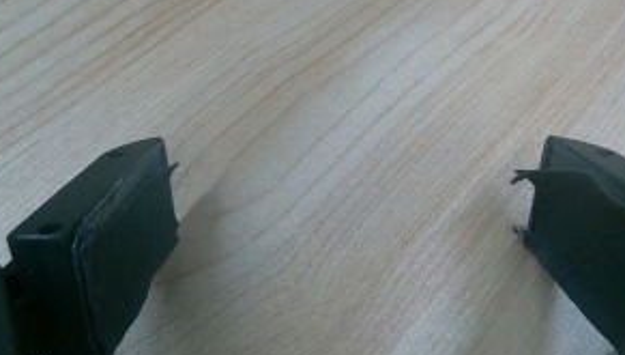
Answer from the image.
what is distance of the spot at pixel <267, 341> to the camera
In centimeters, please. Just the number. 9.7
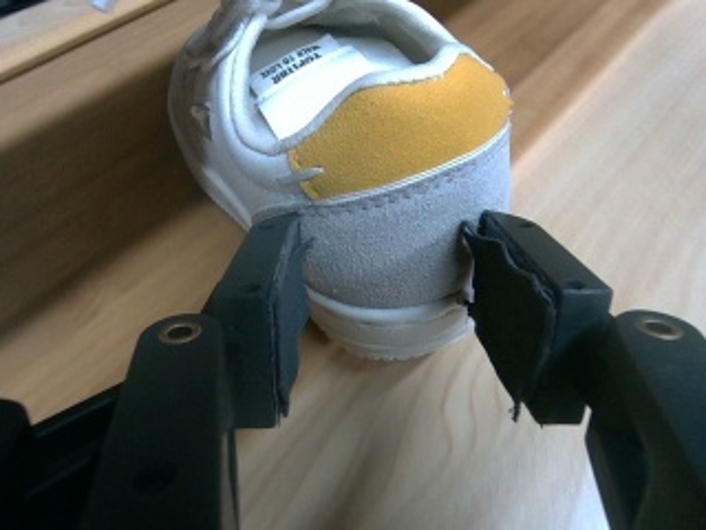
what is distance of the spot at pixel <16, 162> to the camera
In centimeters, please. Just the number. 19.5
